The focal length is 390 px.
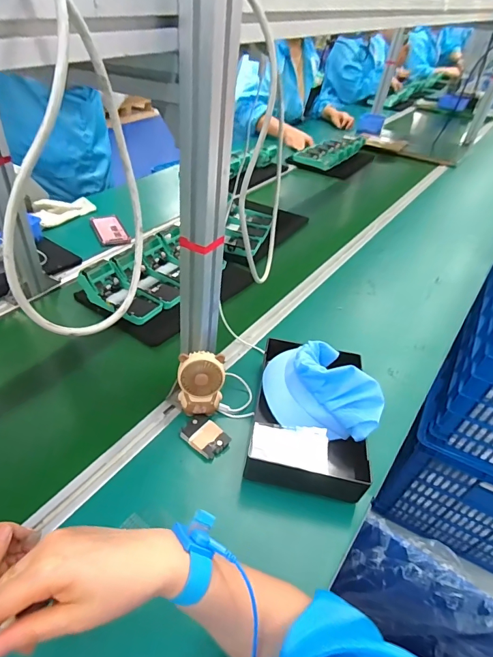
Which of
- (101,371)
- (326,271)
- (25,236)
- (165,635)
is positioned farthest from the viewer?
(326,271)

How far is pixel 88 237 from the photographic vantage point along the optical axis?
1168 mm

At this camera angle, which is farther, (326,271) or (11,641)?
(326,271)

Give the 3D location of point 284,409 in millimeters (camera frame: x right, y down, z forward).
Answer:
(58, 134, 623)

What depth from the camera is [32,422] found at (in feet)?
2.042

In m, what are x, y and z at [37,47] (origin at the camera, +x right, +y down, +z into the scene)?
(-0.150, -0.196, 0.293)

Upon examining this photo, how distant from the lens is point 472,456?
3.743 ft

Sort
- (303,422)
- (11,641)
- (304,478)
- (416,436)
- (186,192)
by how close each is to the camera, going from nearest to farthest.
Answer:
(11,641) → (186,192) → (304,478) → (303,422) → (416,436)

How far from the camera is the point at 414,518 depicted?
4.447ft

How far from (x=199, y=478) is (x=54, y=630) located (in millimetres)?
330

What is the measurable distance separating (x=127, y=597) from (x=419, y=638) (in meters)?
0.730

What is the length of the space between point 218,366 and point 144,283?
1.348 ft

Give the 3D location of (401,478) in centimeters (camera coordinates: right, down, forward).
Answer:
(50.5, 50.1, 129.7)

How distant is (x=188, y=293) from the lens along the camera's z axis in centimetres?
55.5

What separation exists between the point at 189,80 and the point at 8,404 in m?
0.536

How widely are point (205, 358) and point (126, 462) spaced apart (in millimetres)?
195

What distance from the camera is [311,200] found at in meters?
1.696

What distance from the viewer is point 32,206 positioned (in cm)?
119.7

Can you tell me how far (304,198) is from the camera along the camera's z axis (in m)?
1.679

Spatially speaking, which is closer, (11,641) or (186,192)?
(11,641)

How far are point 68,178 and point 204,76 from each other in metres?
1.244

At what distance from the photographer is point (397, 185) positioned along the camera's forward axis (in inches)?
84.51
